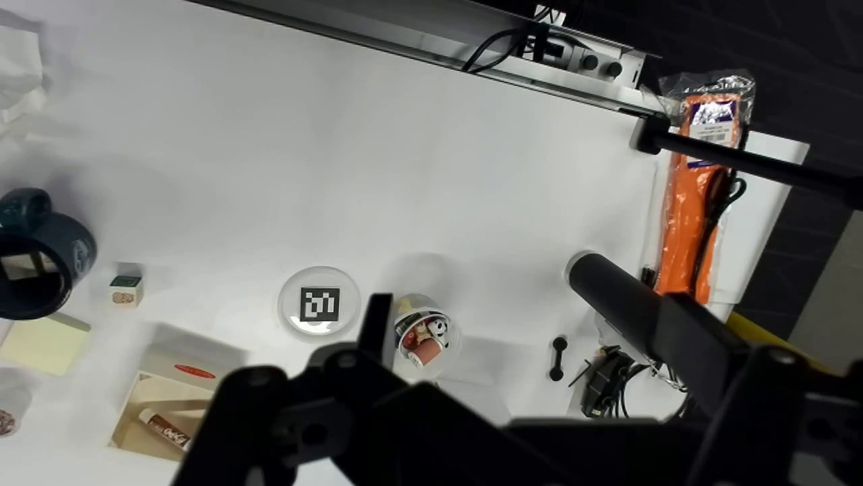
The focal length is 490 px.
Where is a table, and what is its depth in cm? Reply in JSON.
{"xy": [338, 156], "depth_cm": 65.4}
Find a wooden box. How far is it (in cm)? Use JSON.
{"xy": [166, 368], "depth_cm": 66.1}
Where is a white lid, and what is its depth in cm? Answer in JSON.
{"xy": [319, 303], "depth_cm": 72.4}
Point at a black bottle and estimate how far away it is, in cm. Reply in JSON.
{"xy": [611, 298], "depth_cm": 69.2}
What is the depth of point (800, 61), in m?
1.843
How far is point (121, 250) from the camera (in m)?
0.635
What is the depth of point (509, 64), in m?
0.682
